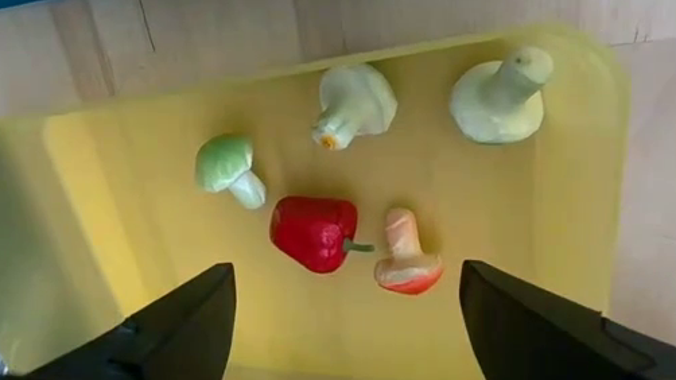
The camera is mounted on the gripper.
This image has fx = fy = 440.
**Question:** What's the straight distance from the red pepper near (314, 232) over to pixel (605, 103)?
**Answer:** 11cm

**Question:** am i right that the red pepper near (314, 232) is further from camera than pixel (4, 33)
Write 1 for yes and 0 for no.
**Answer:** 0

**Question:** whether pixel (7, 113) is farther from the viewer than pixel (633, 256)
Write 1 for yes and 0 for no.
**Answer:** 1

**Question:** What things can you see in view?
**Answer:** A red pepper, four mushroom-shaped objects, a yellow bin and gripper fingers.

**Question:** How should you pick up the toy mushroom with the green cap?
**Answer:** Gently, gripping around its cap.

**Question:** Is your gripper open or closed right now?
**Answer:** My gripper is open, with its two fingers spread apart.

